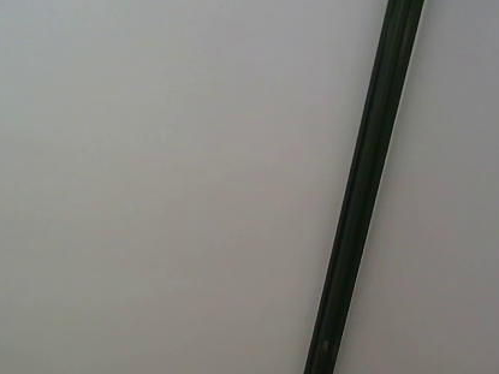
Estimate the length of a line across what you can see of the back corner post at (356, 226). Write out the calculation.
Actual size ≈ 3.9 cm
Edges: (338, 221), (368, 229)
Apparent size = √((368 - 338)² + (229 - 221)²) = 31 px
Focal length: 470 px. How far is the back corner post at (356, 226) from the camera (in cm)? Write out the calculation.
Depth = focal length × actual size / apparent size = 470 × 3.9 / 31 = 59.1 cm
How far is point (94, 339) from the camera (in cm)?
52.2
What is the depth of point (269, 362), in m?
0.632
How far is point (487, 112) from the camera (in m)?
0.435
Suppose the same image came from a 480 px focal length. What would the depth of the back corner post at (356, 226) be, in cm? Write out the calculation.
Depth = focal length × actual size / apparent size = 480 × 3.9 / 31 = 60.4 cm
